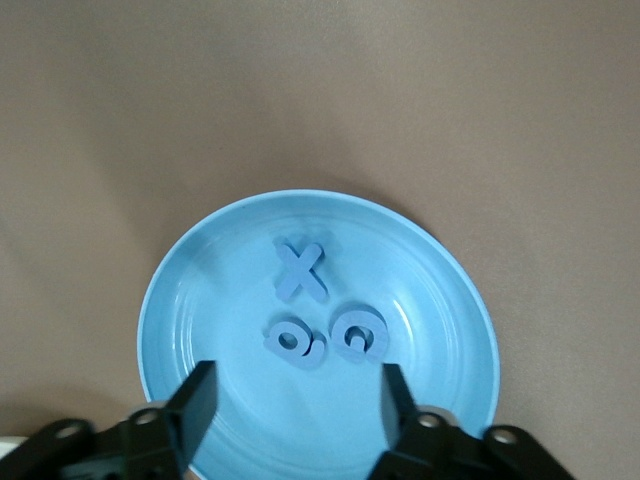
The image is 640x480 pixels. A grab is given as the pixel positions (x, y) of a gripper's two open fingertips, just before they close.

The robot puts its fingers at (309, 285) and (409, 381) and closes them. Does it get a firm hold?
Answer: No

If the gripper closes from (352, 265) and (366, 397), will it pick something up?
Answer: Yes

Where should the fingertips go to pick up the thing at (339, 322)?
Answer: [[352, 281], [361, 383]]

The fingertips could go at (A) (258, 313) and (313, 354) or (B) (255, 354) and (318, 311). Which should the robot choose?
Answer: B

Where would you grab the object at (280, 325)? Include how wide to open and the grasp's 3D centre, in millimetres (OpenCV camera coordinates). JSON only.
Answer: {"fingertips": [[277, 370], [317, 311]], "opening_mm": 46, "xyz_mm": [-15, 57, 226]}

